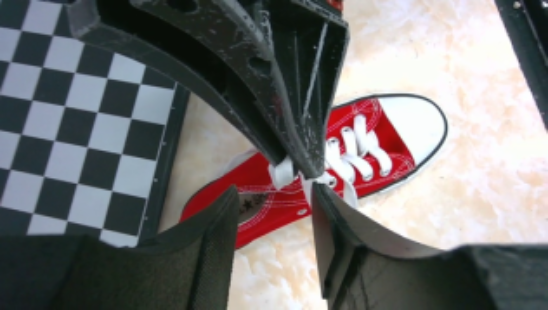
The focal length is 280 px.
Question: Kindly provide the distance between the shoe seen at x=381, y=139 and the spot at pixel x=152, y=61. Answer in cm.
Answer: 18.6

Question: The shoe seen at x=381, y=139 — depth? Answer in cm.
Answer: 23.2

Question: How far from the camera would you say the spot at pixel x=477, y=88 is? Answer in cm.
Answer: 27.4

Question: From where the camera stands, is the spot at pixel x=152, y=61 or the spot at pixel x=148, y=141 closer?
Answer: spot at pixel x=152, y=61

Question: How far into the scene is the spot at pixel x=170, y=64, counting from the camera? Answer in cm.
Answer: 10.5

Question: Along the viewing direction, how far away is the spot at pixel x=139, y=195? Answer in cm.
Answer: 26.0

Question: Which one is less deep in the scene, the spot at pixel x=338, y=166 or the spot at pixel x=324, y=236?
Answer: spot at pixel x=324, y=236

